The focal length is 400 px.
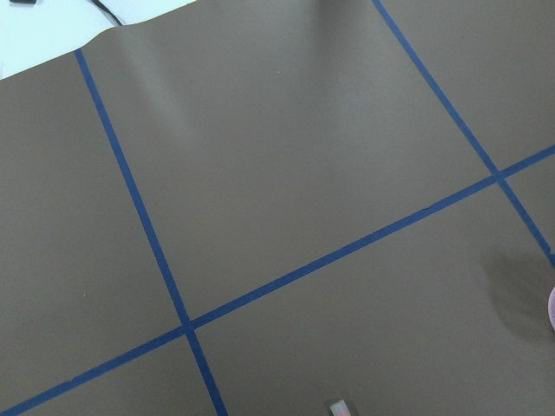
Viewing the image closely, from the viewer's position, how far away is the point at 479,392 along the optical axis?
420 mm

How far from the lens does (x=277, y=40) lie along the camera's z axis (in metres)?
0.540

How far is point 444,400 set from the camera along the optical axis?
419 mm

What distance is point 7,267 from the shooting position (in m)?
0.466

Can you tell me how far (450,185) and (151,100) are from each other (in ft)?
1.273

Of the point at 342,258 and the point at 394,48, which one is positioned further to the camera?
the point at 394,48

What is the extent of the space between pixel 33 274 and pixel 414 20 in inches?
22.79

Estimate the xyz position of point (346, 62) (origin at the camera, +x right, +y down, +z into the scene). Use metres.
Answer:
(0.090, -0.193, 0.529)

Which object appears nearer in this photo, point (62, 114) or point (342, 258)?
point (342, 258)

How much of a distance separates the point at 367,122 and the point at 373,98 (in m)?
0.036

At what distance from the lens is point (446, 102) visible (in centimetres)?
51.0

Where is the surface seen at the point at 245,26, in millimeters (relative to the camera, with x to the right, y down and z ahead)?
(-43, -249, 547)

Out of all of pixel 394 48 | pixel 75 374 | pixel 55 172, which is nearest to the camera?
pixel 75 374

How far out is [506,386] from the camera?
42.1cm

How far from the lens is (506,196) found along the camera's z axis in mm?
476

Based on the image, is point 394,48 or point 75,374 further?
point 394,48

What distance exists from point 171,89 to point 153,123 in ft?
0.170

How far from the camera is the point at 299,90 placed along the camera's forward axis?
0.520 metres

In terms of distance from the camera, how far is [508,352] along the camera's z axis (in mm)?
430

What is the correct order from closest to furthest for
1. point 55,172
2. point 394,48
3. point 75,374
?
point 75,374
point 55,172
point 394,48

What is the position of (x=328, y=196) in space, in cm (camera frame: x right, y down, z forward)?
(6.1, -1.6, 48.1)

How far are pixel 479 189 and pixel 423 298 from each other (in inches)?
5.89

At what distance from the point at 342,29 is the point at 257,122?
17.8cm
